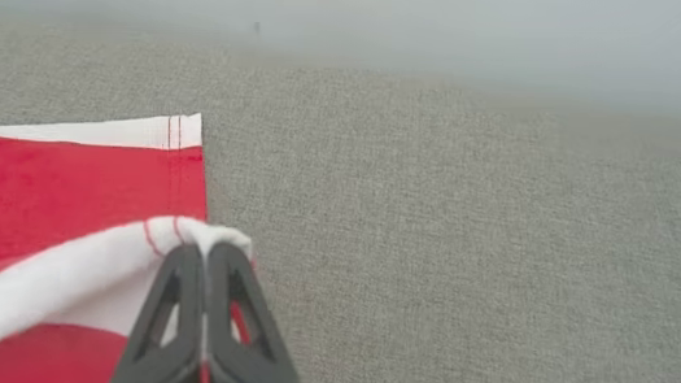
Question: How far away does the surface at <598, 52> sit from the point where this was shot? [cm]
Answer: Approximately 50.7 cm.

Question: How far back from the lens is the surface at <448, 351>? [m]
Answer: Approximately 0.271 m.

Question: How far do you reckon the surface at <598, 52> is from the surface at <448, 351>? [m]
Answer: Approximately 0.323 m.

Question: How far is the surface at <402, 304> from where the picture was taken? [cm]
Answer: Approximately 27.9 cm.

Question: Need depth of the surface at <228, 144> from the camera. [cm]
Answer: Approximately 31.9 cm.

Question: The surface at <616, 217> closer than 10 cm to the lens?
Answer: No.

